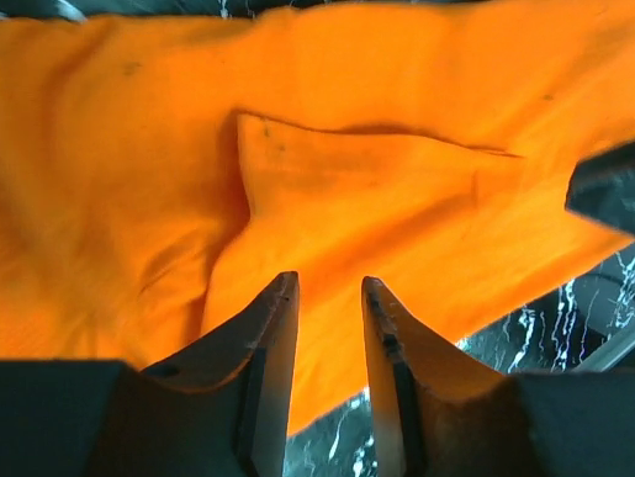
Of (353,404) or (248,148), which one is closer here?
(248,148)

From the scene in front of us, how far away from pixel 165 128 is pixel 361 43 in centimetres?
8.3

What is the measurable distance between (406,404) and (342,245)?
147 millimetres

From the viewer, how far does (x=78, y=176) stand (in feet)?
0.486

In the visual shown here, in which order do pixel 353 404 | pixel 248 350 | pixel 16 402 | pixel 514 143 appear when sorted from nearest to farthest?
1. pixel 16 402
2. pixel 248 350
3. pixel 514 143
4. pixel 353 404

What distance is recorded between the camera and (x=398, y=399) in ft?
0.231

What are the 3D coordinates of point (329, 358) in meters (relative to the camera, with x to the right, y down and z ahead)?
(0.007, 0.063, 0.255)

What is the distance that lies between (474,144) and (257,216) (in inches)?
5.01

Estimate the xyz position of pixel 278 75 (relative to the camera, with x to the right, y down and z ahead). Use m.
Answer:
(-0.014, -0.058, 0.171)

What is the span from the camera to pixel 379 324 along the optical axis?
101mm

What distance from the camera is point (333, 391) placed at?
266 mm

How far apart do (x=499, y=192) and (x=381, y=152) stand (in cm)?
9.2

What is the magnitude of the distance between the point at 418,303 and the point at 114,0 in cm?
21.2

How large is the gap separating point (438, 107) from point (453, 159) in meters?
0.026

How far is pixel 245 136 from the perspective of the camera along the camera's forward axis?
0.168m

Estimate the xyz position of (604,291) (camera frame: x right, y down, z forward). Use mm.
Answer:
(265, 49, 431)

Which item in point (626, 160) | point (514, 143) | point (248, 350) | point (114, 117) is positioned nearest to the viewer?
point (248, 350)

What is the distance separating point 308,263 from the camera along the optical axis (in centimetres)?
20.6

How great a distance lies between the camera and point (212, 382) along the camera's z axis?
0.068m

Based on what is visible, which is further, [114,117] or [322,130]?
[322,130]

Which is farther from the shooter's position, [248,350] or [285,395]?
[285,395]

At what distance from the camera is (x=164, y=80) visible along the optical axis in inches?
5.90

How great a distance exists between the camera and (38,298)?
0.537 feet
